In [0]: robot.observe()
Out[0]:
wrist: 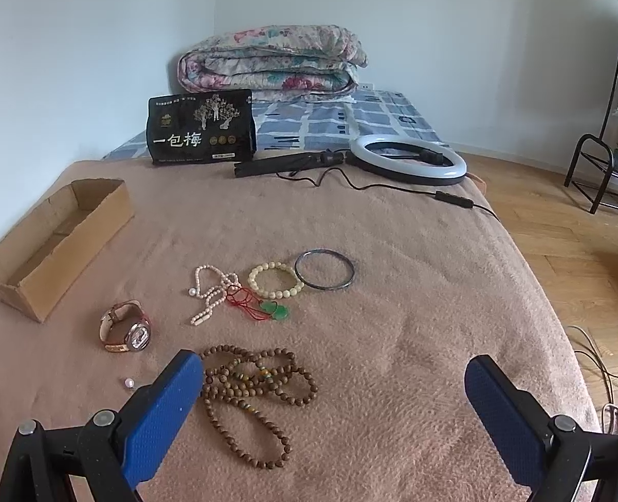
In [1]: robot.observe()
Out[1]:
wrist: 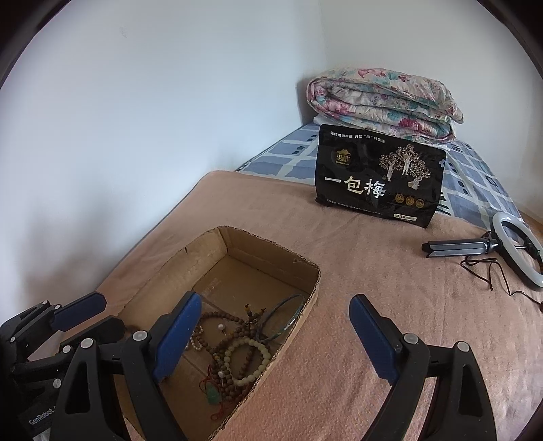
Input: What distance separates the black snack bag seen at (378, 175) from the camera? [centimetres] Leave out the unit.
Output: 32.2
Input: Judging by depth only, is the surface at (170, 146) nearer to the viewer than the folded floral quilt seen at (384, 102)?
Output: Yes.
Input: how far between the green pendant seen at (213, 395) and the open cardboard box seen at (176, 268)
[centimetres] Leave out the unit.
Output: 17.0
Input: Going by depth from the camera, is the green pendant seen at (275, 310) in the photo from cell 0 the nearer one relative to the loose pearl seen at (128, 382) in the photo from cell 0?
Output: No.
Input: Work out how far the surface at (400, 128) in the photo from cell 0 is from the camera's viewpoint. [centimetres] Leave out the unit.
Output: 92.3
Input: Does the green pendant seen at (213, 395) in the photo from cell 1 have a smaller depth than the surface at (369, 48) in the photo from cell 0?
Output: Yes.
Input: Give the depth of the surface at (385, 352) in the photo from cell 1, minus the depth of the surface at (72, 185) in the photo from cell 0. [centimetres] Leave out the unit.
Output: -40.0
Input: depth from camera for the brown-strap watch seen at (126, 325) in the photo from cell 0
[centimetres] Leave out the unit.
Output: 29.9
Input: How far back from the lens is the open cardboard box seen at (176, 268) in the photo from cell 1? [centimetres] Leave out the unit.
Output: 26.0
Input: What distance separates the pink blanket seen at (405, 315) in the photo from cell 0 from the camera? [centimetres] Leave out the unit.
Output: 31.6
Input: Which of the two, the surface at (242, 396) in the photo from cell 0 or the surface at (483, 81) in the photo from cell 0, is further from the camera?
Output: surface at (483, 81) in the photo from cell 0
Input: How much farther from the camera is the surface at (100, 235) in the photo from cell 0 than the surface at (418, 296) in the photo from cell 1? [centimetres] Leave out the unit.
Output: 16.3
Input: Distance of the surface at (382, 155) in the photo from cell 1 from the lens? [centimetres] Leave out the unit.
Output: 30.2
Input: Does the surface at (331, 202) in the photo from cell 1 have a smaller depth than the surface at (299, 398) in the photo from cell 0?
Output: No.
